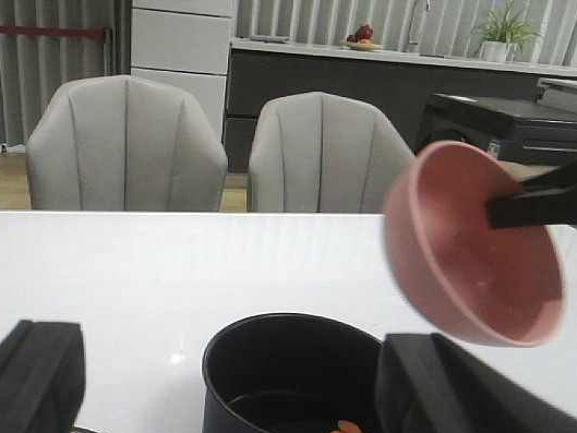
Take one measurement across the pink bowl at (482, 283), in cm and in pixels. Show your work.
Real size ≈ 12.0 cm
Edge pixels: (415, 162), (525, 344)
Size in pixels = √((525 - 415)² + (344 - 162)²) = 213 px
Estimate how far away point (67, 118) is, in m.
1.28
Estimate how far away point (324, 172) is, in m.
1.48
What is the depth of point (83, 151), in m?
1.32
